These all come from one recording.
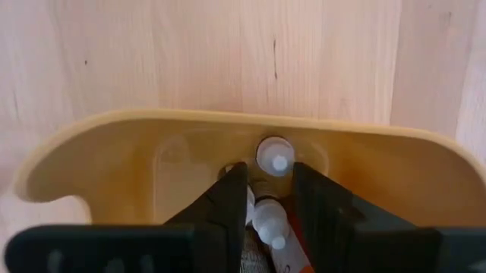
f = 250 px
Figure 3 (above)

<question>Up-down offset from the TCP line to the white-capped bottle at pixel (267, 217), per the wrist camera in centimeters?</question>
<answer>1.8cm down.</answer>
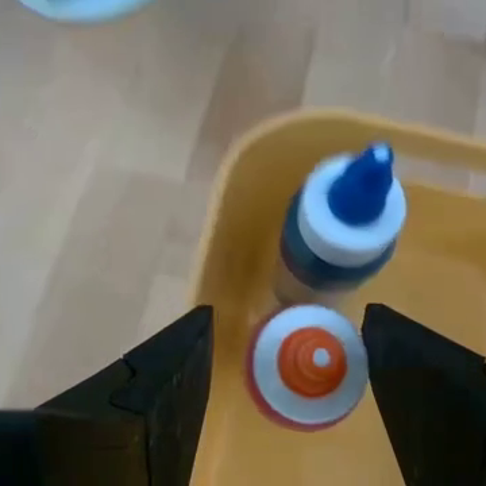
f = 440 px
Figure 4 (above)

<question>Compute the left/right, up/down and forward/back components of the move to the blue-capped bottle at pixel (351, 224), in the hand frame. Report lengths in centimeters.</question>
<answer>1.5cm right; 2.3cm up; 1.1cm forward.</answer>
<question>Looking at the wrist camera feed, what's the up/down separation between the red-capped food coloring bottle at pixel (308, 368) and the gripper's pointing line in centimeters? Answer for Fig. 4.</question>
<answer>0.5cm down.</answer>
